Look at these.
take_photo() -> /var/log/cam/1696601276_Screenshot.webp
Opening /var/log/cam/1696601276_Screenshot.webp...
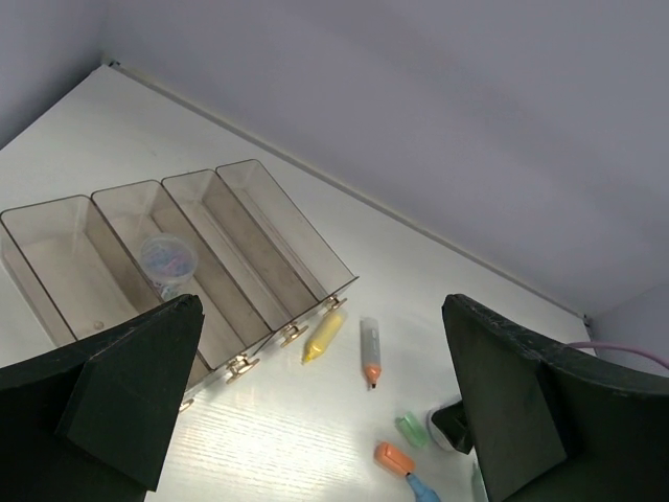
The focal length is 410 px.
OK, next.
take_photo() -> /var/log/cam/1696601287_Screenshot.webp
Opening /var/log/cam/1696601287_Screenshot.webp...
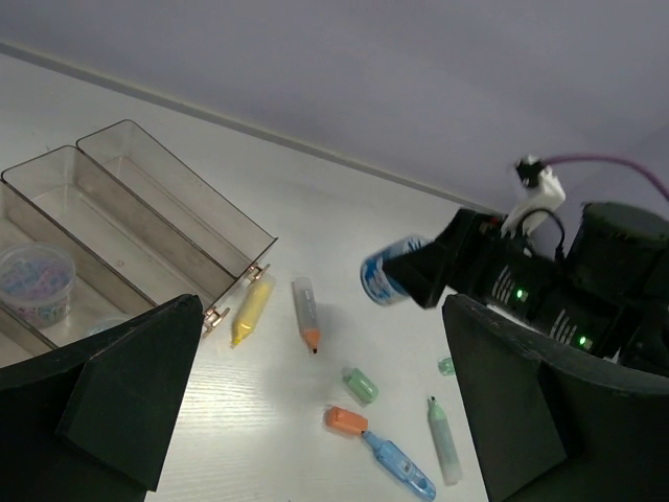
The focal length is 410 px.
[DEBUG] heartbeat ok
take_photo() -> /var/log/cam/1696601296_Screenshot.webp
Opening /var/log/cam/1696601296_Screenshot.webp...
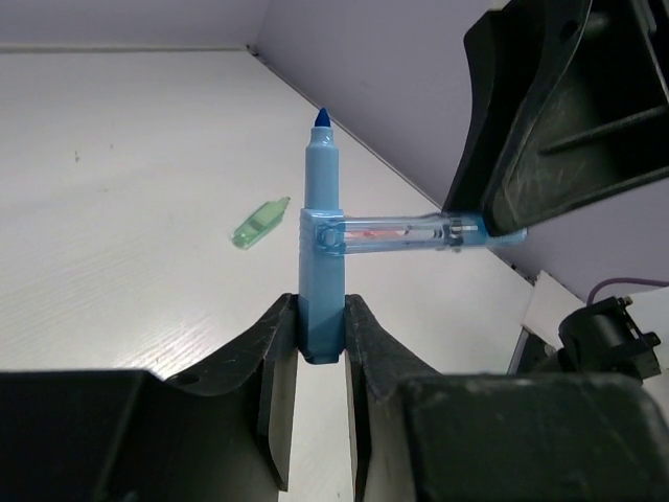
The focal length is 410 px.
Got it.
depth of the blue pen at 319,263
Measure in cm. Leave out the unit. 12.4
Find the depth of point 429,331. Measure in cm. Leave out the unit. 49.0
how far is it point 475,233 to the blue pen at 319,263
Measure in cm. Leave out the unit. 5.9
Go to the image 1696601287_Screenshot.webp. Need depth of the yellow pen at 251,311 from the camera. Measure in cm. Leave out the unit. 47.6
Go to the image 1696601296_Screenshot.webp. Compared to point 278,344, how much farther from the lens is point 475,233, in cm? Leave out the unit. 4.8
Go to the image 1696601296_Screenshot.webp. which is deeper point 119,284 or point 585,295 point 585,295
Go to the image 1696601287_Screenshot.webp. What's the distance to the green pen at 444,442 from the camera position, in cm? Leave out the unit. 51.6
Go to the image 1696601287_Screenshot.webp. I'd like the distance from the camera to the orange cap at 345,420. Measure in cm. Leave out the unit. 45.7
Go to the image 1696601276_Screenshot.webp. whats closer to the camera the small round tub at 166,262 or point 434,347 small round tub at 166,262
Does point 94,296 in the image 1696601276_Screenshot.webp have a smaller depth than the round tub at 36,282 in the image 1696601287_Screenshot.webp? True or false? False.
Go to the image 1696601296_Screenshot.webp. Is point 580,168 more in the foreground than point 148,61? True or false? True.
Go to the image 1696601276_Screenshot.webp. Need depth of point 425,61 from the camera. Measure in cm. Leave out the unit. 61.3
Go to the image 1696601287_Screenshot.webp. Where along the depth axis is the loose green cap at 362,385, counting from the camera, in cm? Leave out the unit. 49.6
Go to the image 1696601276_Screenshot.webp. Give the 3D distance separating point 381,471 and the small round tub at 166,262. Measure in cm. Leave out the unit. 33.6
